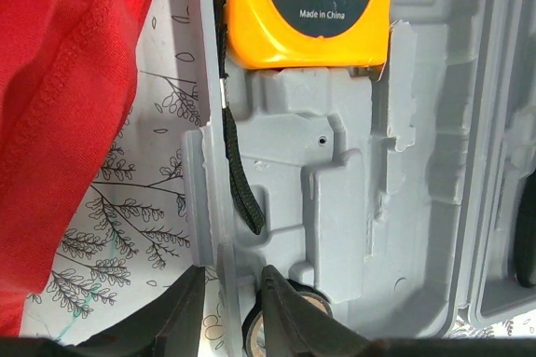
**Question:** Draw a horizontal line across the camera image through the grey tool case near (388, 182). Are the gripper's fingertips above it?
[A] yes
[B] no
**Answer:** B

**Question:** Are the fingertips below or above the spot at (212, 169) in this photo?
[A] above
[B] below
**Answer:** B

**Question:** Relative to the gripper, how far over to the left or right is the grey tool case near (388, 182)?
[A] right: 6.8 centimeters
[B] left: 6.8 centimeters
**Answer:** A

